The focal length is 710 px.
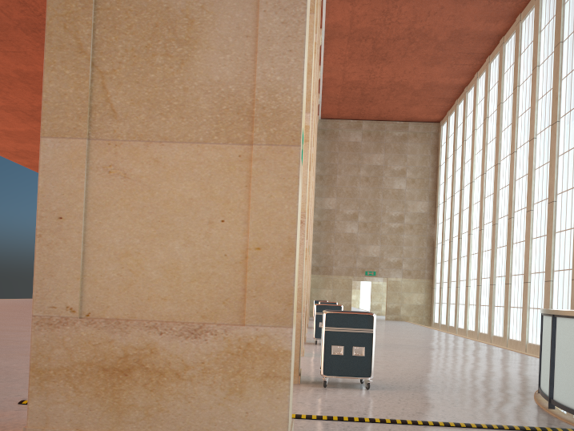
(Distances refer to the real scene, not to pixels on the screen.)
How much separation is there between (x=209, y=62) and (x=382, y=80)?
4465cm

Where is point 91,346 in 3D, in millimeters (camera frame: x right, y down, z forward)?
(-2248, 1502, 8017)

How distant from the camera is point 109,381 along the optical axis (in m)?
7.96

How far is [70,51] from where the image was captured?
8412mm

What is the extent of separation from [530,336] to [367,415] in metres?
25.3

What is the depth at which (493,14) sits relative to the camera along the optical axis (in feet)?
130

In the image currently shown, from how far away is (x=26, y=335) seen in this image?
24.5m

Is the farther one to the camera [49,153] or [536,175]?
[536,175]

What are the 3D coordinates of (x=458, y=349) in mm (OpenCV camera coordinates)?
(6639, 5187, 27145)

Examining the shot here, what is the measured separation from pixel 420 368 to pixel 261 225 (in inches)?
473

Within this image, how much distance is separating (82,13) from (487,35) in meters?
37.6

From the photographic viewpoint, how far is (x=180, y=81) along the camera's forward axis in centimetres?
836

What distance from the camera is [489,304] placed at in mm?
41332

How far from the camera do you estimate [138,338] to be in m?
8.01

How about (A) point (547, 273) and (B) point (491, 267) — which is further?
(B) point (491, 267)

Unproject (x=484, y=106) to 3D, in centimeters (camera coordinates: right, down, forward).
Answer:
(1253, -681, 4600)

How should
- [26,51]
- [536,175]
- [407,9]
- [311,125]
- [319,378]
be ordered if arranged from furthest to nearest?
[26,51]
[407,9]
[536,175]
[311,125]
[319,378]

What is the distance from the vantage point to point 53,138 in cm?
831

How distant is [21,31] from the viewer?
148 feet

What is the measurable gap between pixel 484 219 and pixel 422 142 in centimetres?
1938

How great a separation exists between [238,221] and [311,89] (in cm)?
745

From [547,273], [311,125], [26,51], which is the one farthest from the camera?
[26,51]

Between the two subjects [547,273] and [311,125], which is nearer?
[311,125]
